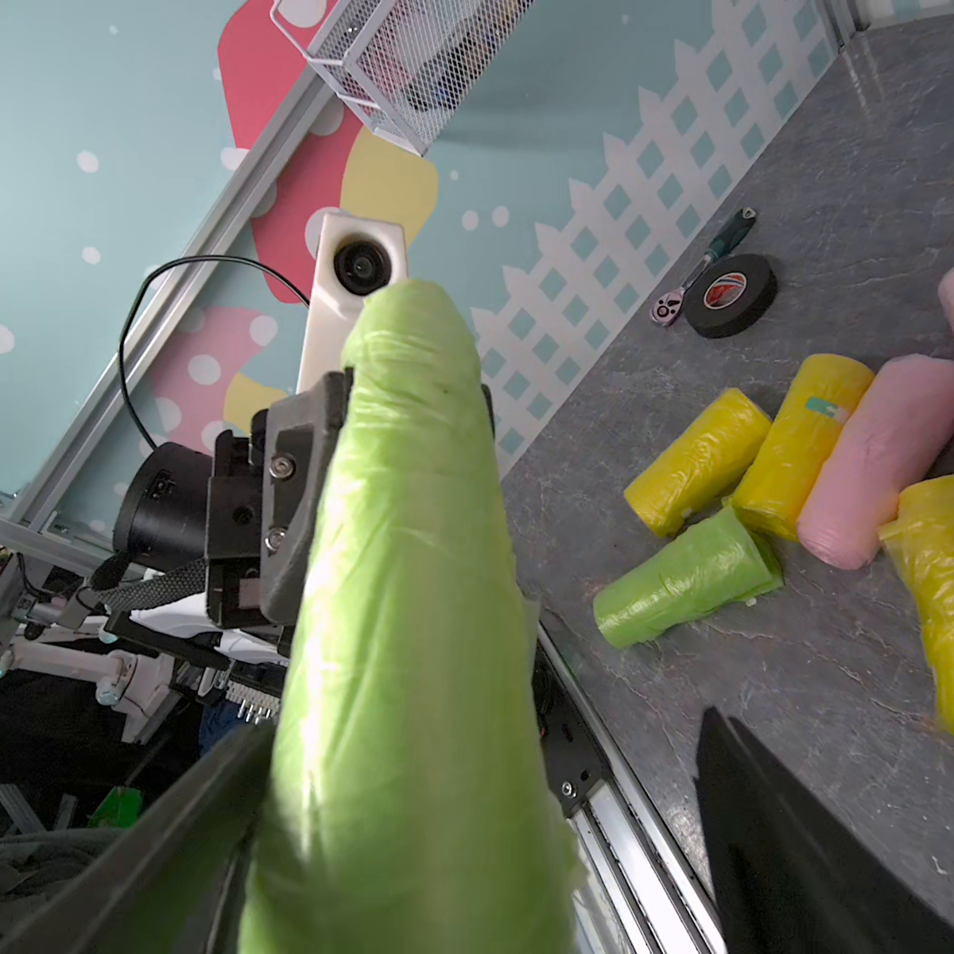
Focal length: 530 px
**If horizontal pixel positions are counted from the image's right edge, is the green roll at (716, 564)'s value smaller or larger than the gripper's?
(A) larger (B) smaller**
(B)

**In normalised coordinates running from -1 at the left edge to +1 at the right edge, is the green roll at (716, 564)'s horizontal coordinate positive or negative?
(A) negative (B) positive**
(B)

